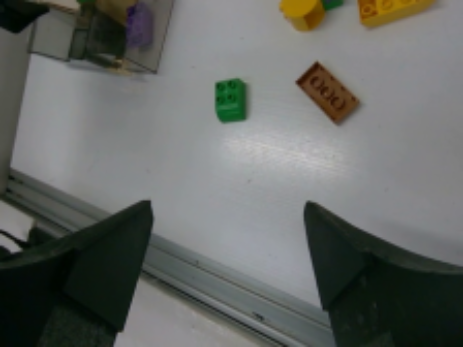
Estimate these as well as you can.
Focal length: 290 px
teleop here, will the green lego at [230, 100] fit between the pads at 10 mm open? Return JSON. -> {"answer": false}
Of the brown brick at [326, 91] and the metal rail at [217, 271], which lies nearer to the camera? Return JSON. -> {"answer": "brown brick"}
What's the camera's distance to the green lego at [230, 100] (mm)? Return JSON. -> {"answer_mm": 329}
